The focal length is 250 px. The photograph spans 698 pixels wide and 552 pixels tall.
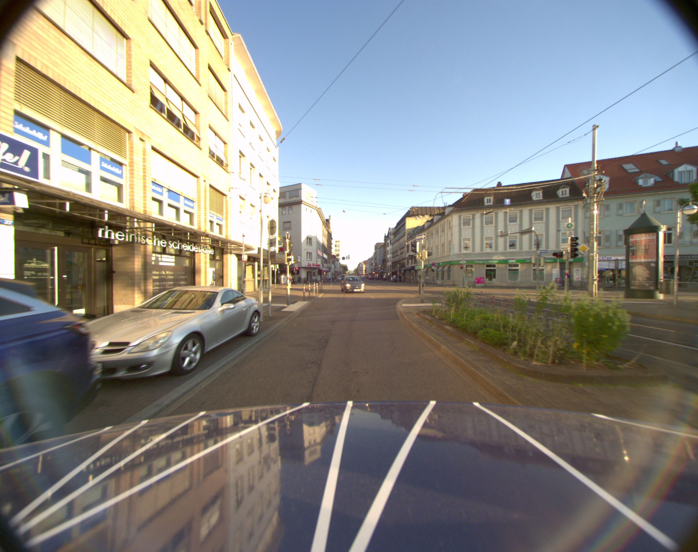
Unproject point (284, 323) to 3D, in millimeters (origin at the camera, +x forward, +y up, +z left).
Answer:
(8574, -1574, 2317)

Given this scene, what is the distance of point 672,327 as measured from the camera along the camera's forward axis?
297 inches

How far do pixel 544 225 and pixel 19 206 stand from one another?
42957 mm

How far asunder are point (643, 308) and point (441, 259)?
32049 mm

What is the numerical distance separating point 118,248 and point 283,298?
31.0ft

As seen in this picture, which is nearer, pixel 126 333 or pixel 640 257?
pixel 126 333

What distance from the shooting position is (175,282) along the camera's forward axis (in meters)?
11.0

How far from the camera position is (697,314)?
9.34 m

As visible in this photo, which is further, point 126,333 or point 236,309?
point 236,309

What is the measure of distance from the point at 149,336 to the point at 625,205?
149 feet

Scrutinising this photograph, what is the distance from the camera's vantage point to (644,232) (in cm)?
1482

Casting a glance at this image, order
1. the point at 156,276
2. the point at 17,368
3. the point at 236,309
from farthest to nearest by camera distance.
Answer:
the point at 156,276
the point at 236,309
the point at 17,368

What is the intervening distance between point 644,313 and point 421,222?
62201 millimetres

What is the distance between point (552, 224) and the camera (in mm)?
32281

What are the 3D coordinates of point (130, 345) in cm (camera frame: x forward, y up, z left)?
(343, -93, 307)

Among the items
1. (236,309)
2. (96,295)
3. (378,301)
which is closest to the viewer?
(236,309)

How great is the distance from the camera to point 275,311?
11.1 m

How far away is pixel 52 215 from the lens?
608 centimetres

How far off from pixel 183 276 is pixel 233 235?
479 centimetres

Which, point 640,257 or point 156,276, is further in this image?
point 640,257

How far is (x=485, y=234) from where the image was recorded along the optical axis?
116 feet

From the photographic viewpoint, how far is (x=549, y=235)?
1275 inches

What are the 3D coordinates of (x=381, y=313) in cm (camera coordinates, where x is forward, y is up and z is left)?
(1022, -144, -131)
